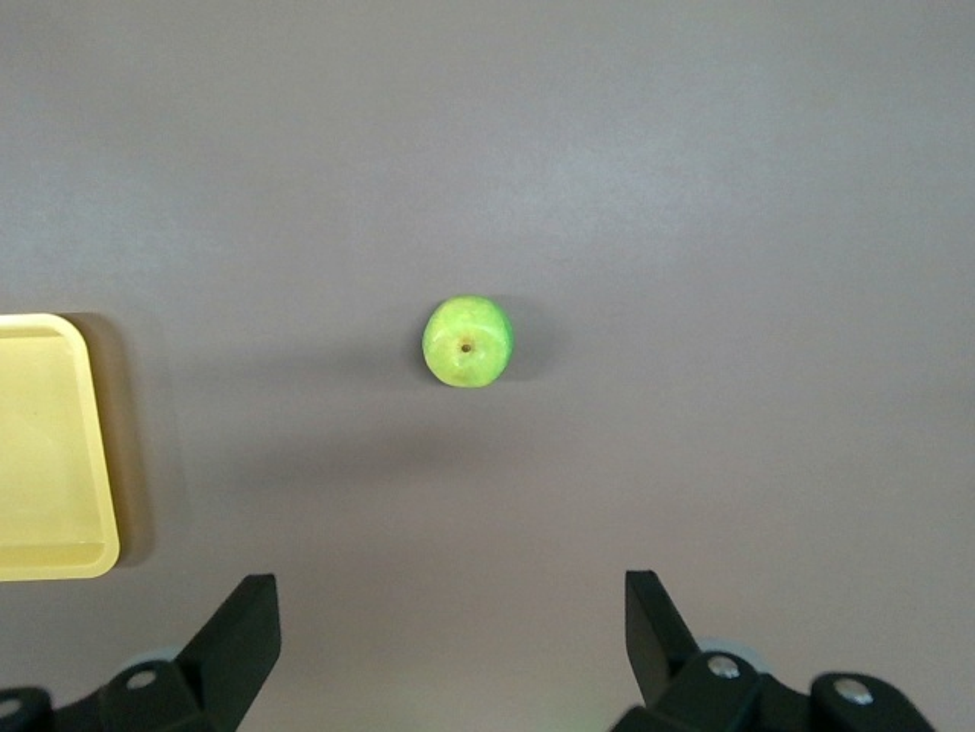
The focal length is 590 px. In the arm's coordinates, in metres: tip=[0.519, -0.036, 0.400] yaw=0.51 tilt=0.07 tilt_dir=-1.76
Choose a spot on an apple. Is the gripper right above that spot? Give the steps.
Apple: pixel (468, 336)
Where the gripper would land: (492, 370)
Gap right in the image ≈ -0.020 m
Gap up in the image ≈ 0.030 m
Image right, in the arm's axes = (cos(yaw), sin(yaw)) = (cos(0.51), sin(0.51)) = (0.873, 0.488)
Image up, in the arm's axes = (-sin(yaw), cos(yaw)) = (-0.488, 0.873)
Move = gap right × image right + gap up × image up = -0.020 × (0.873, 0.488) + 0.030 × (-0.488, 0.873) = (-0.032, 0.016) m
New position = tip + move = (0.519, -0.036) + (-0.032, 0.016) = (0.487, -0.020) m
Length of the move = √((-0.032)² + 0.016²) = 0.036 m
Lined up (within 0.02 m)? 0.036 ≥ 0.02, so no
